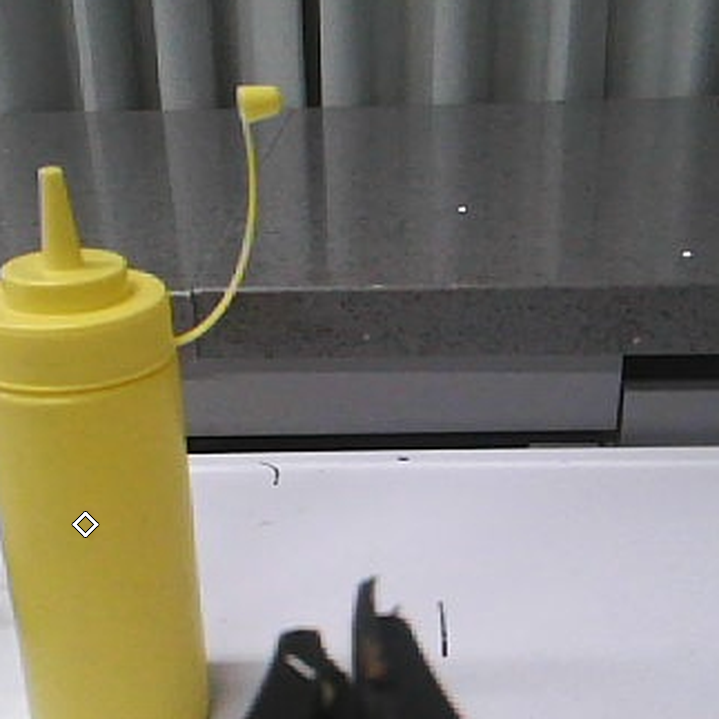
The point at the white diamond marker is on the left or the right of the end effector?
left
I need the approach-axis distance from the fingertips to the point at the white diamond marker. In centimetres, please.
20.1
